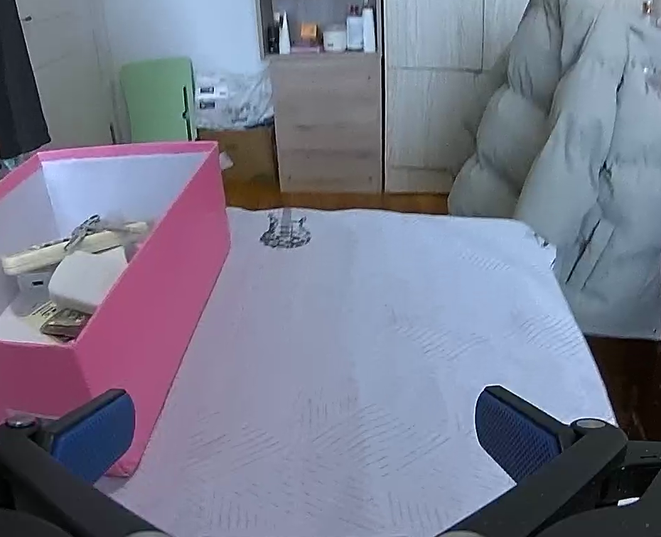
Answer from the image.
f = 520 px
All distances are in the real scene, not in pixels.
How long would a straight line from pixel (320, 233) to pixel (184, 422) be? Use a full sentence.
Taking depth into account, pixel (320, 233) and pixel (184, 422) are 258 mm apart.
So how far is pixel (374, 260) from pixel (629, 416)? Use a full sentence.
As the crow flies, pixel (374, 260) to pixel (629, 416) is 933 mm.
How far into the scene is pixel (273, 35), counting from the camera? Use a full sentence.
The distance from the camera to pixel (273, 35) comes out to 2035 mm.
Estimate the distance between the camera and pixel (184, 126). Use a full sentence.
From the lens, pixel (184, 126) is about 2468 mm away.
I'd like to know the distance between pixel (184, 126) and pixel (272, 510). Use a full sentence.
The 3D distance between pixel (184, 126) and pixel (272, 510) comes to 2445 mm.
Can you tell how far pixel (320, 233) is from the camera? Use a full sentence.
The distance from the camera to pixel (320, 233) comes out to 530 mm.
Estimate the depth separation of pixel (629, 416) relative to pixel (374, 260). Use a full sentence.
The distance from the camera to pixel (629, 416) minus the distance to pixel (374, 260) comes out to 565 mm.
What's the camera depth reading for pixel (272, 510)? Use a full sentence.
Pixel (272, 510) lies at roughly 274 mm from the camera.
